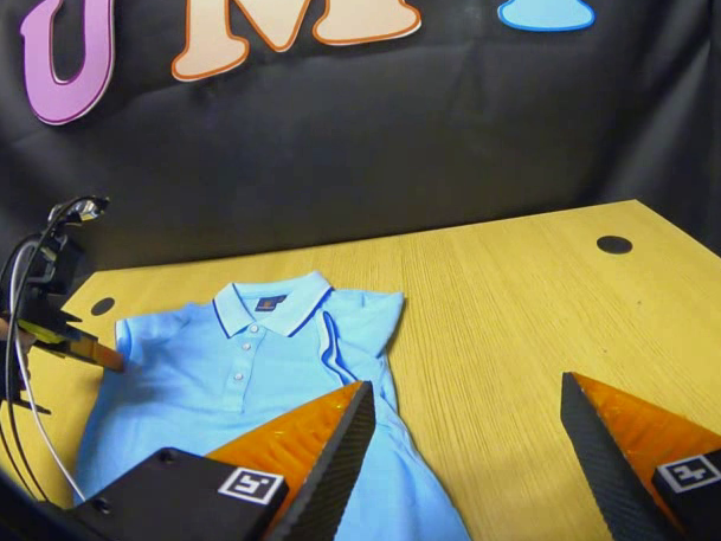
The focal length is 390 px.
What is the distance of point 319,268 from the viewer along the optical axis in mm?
581

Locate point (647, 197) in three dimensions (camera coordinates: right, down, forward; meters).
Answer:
(0.558, -0.154, 0.578)

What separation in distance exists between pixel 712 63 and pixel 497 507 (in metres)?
0.883

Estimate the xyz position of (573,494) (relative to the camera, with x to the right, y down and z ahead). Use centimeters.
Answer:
(13.2, 19.1, 19.6)

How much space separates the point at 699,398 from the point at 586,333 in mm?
146

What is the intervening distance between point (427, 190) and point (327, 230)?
0.182m

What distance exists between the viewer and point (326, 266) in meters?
0.582

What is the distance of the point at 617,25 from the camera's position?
38.6 cm

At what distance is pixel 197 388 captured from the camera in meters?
0.376

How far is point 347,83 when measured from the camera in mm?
476

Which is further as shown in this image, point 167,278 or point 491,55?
point 167,278

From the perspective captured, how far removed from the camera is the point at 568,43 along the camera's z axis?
0.419 m

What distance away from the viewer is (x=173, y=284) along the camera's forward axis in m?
0.610

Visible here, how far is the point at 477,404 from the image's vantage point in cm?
30.0

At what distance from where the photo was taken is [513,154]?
0.540 metres

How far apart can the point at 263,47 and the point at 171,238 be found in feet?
1.319

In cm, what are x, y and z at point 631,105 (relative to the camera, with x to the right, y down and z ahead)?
(45.8, -32.3, 47.4)

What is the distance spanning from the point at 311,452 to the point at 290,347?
0.330 metres

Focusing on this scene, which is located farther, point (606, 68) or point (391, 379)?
point (606, 68)

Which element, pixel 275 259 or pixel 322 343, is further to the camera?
pixel 275 259

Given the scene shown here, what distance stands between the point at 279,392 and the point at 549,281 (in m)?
0.346
